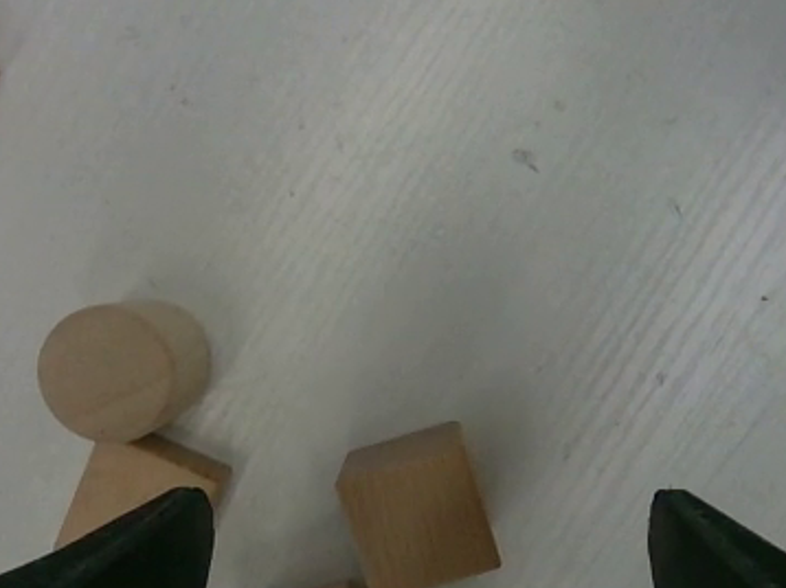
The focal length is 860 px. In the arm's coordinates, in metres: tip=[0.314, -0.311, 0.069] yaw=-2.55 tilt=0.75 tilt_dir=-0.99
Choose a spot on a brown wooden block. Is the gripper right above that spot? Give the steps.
Brown wooden block: at (407, 490)
Spot straight below the gripper: (427, 498)
Gap right in the picture ~ -0.004 m
Gap up in the picture ~ 0.001 m
Picture right, in the arm's axes = (cos(yaw), sin(yaw)) = (cos(-2.55), sin(-2.55)) = (-0.830, -0.558)
Picture up, in the arm's axes = (-sin(yaw), cos(yaw)) = (0.558, -0.830)
Move = gap right * picture right + gap up * picture up = -0.004 * (-0.830, -0.558) + 0.001 * (0.558, -0.830) = (0.004, 0.001) m
New position = tip + move = (0.314, -0.311) + (0.004, 0.001) = (0.318, -0.310) m
Length of the move = sqrt(0.004**2 + 0.001**2) = 0.004 m
Lined up (within 0.02 m)? 0.004 < 0.02, so yes
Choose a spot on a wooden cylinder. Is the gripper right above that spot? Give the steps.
Wooden cylinder: at (126, 367)
Spot straight below the gripper: (427, 498)
Gap right in the picture ~ -0.065 m
Gap up in the picture ~ 0.029 m
Picture right, in the arm's axes = (cos(yaw), sin(yaw)) = (cos(-2.55), sin(-2.55)) = (-0.830, -0.558)
Picture up, in the arm's axes = (-sin(yaw), cos(yaw)) = (0.558, -0.830)
Move = gap right * picture right + gap up * picture up = -0.065 * (-0.830, -0.558) + 0.029 * (0.558, -0.830) = (0.070, 0.012) m
New position = tip + move = (0.314, -0.311) + (0.070, 0.012) = (0.384, -0.299) m
Length of the move = sqrt(0.070**2 + 0.012**2) = 0.071 m
Lined up (within 0.02 m)? 0.071 >= 0.02, so no
